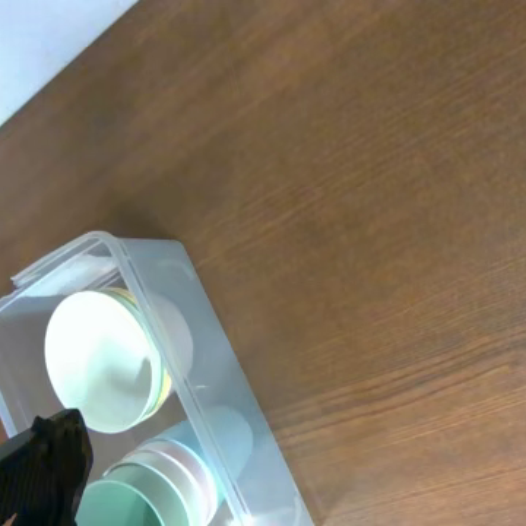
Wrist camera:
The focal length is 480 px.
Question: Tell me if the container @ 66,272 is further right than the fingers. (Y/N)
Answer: N

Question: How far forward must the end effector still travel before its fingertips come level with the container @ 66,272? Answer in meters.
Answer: 0.281 m

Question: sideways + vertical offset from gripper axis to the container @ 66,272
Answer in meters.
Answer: 0.211 m left, then 0.101 m down

